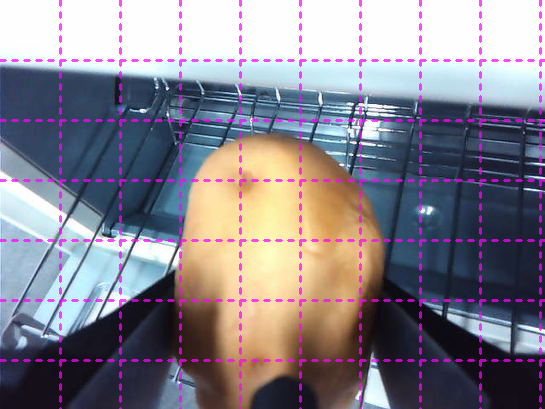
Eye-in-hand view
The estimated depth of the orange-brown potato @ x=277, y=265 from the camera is 0.083 m.
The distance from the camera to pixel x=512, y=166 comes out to 0.204 m.
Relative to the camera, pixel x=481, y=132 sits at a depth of 0.216 m.
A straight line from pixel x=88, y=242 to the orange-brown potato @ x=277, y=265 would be 0.179 m long.
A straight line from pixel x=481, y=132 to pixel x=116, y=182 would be 0.209 m long.
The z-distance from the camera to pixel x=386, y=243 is 0.200 m.
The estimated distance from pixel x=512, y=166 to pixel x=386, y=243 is 0.079 m.
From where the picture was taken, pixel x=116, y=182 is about 0.222 m away.
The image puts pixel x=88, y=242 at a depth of 0.223 m.
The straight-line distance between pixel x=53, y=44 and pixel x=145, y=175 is 0.173 m.
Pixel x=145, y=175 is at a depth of 0.240 m.
